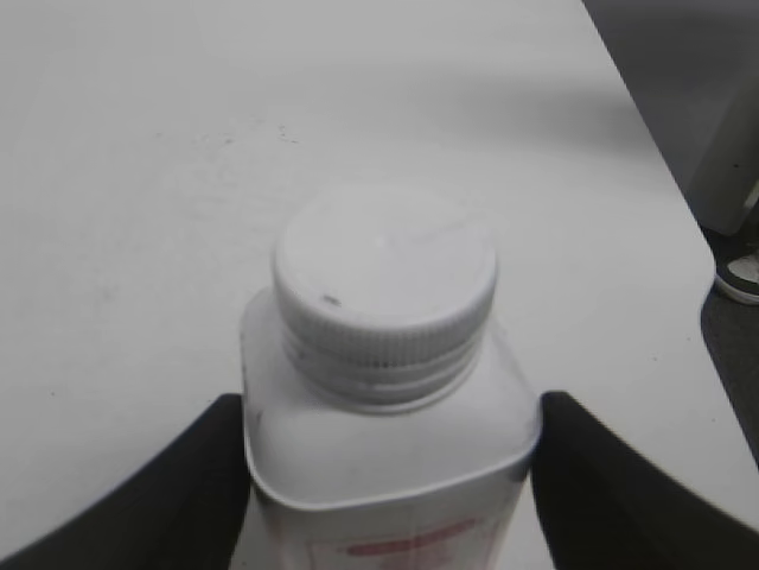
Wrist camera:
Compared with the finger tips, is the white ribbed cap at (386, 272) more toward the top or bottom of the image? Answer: Top.
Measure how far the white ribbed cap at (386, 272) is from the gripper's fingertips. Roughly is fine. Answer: 4 centimetres.
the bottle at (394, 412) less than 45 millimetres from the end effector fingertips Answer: Yes.
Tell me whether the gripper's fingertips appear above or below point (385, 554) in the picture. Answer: Above.
